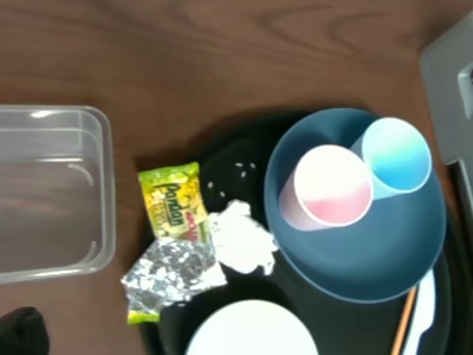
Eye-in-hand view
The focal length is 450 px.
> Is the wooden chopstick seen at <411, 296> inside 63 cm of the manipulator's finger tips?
Yes
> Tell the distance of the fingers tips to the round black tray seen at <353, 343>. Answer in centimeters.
Something like 40.1 cm.
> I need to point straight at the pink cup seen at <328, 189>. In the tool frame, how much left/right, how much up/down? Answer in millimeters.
It's 66 mm to the right and 133 mm down.
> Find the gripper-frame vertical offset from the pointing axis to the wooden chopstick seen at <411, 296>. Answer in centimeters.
Go 26.3 cm down.
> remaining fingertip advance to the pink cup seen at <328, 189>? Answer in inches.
12.1 in more.
